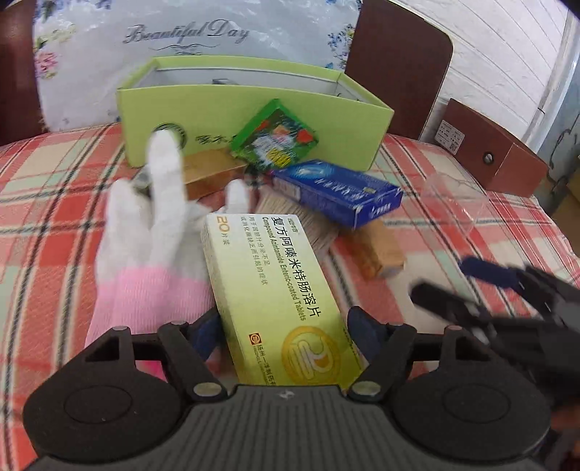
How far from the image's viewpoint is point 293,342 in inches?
4.85

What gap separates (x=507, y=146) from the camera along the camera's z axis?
321 millimetres

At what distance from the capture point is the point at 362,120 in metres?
0.251

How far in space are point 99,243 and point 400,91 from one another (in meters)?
0.488

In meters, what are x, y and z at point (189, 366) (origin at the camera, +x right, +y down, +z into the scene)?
(-0.028, 0.035, 0.068)

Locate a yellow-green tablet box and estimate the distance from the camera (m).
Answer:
(276, 290), 0.140 m

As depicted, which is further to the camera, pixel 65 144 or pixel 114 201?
pixel 65 144

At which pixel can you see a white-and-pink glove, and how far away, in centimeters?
(152, 232), 15.7 centimeters

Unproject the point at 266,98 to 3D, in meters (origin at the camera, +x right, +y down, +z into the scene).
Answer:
(-0.017, -0.131, 0.215)

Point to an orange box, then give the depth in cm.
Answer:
[377,254], 19.4 cm

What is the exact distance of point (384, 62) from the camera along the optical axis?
0.343 meters

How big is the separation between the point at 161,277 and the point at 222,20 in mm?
332

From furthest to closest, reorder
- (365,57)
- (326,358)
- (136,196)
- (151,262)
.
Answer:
(365,57)
(136,196)
(151,262)
(326,358)

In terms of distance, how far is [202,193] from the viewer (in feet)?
0.699

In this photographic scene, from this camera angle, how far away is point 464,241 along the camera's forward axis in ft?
0.908

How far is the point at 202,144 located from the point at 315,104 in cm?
11.4

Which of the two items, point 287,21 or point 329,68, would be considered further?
point 329,68

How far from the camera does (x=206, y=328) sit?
0.372 ft

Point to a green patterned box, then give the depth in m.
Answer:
(277, 138), 0.230 m

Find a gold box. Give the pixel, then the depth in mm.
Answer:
[210, 169], 213 mm

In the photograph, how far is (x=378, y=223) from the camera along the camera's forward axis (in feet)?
0.704

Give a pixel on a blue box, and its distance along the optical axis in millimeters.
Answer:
(337, 190), 194 millimeters

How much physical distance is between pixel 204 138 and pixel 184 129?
0.070 feet
